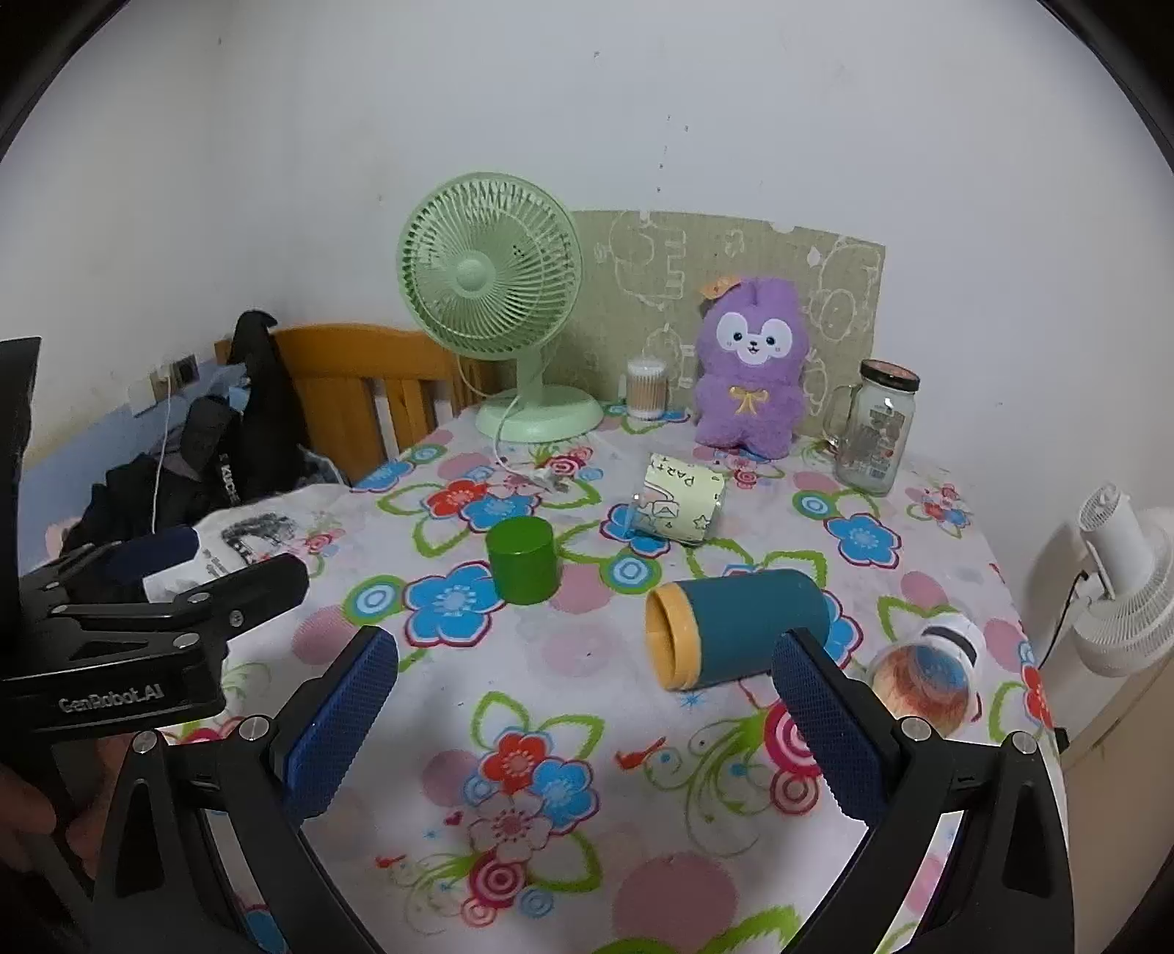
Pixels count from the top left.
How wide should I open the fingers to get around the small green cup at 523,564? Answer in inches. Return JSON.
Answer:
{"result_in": 1.8}
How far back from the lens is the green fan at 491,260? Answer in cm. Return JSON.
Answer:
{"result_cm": 40.4}
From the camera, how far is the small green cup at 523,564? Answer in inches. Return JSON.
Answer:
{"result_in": 12.2}
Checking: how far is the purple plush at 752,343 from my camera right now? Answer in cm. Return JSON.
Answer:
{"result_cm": 47.9}
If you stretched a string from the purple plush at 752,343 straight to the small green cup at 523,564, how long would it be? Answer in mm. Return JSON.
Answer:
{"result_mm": 372}
